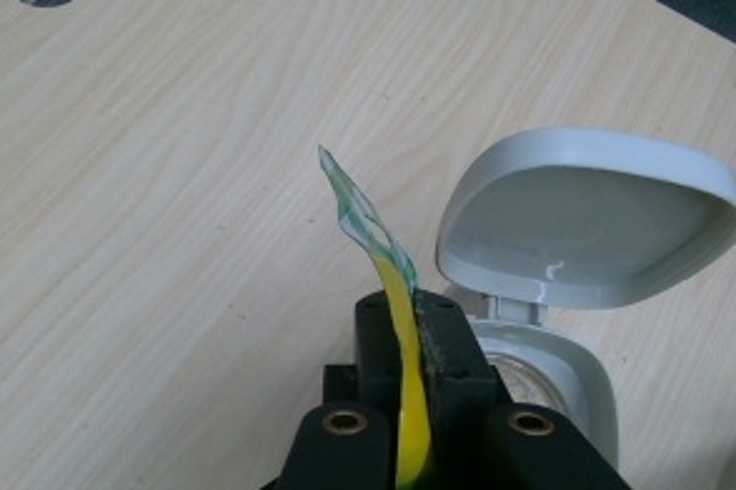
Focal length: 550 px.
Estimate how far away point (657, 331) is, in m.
0.309
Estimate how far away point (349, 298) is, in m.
0.296
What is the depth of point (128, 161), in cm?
31.0
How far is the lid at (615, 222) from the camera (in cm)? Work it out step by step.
Real size ≈ 7.4 cm
Endpoints: (452, 198), (734, 241)
Size in pixels = √((734 − 452)² + (241 − 198)²) = 285 px
Depth = focal length × real size / size in pixels = 550 × 7.4 / 285 = 14.3 cm
